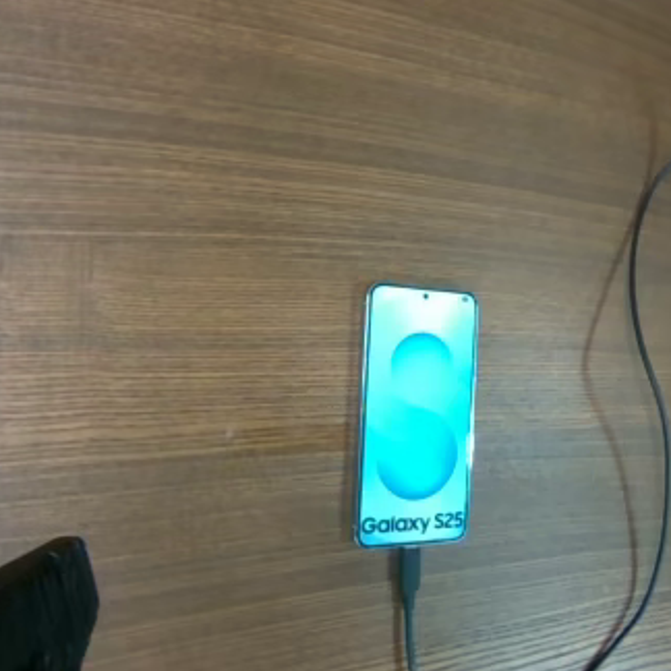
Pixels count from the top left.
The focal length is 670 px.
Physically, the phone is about 144 mm in length.
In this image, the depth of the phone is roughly 383 mm.
